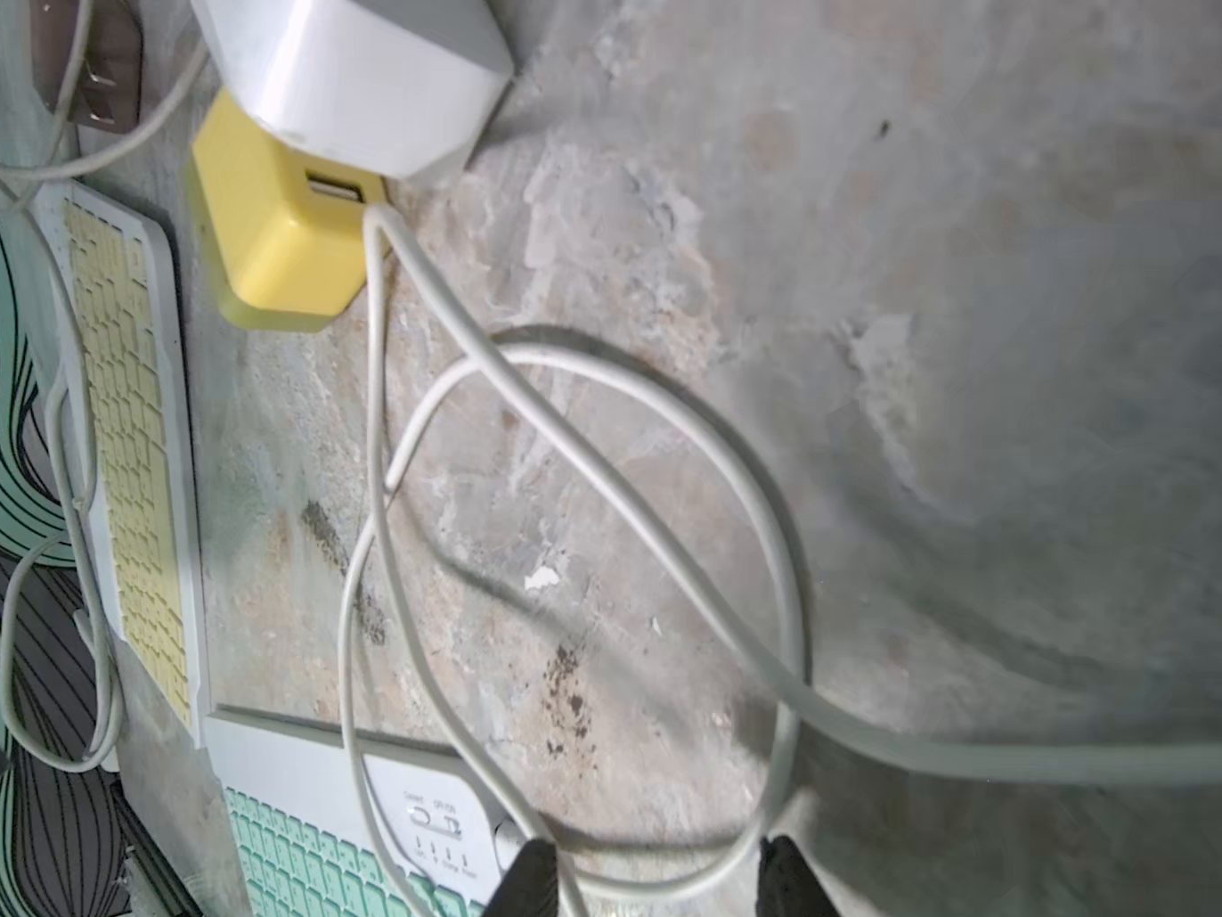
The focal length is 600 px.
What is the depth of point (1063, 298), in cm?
6.9
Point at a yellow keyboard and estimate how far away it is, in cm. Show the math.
Pixel: (110, 280)
Opposite edges: (101, 218), (162, 691)
Size in pixels = sqrt((162 - 101)**2 + (691 - 218)**2) = 477 px
True size ~ 23.0 cm
Depth = focal length * true size / size in pixels = 600 * 23.0 / 477 = 28.9 cm
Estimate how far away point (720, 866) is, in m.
0.113
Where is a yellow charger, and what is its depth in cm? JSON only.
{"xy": [277, 202], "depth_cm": 12.5}
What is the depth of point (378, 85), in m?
0.094
